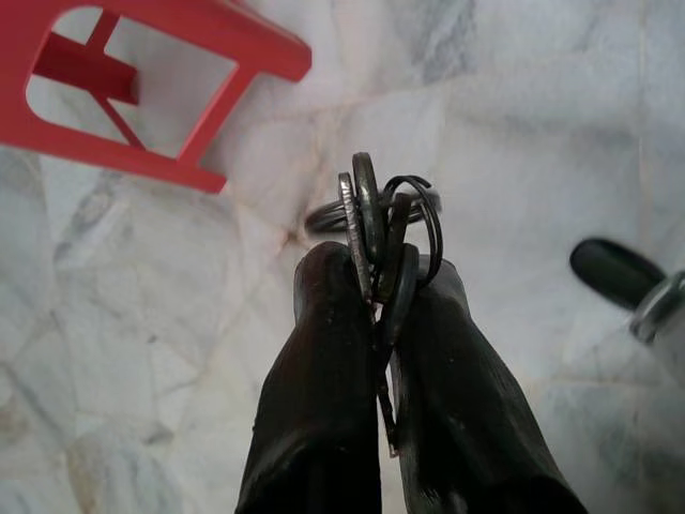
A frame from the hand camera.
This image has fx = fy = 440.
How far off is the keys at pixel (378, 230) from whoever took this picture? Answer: 7.8 cm
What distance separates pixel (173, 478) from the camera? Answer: 101.8 cm
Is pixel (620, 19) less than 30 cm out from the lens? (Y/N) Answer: N
